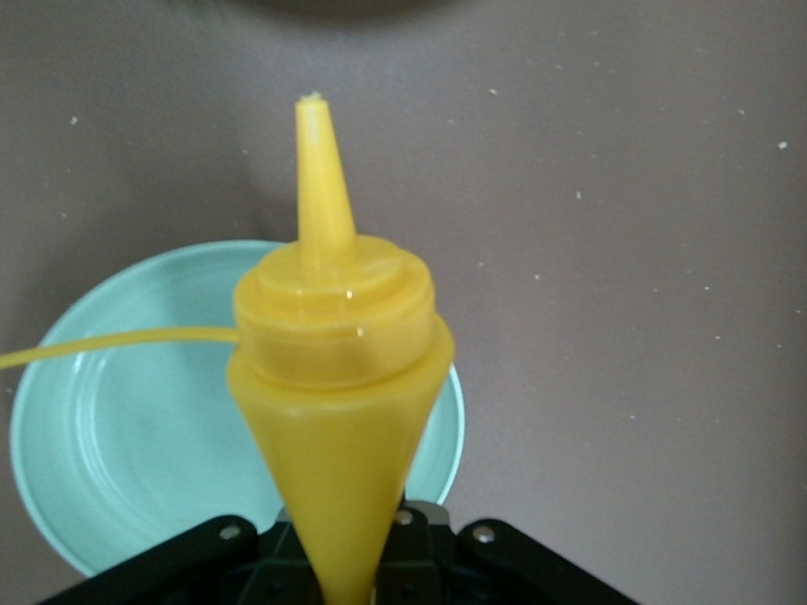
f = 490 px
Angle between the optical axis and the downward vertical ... 21 deg
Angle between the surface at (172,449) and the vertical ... 89 deg
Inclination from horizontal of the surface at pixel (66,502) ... 39 deg
